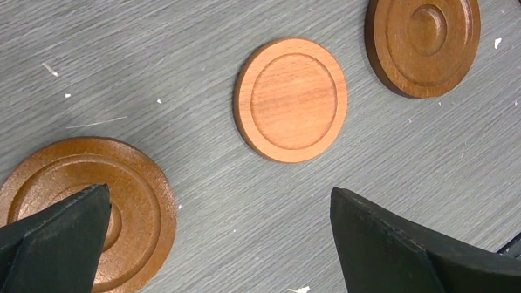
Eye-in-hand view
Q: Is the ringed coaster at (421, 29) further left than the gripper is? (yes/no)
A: no
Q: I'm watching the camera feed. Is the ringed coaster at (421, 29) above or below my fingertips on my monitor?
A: above
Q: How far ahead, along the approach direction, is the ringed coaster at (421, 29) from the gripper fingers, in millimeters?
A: 183 mm
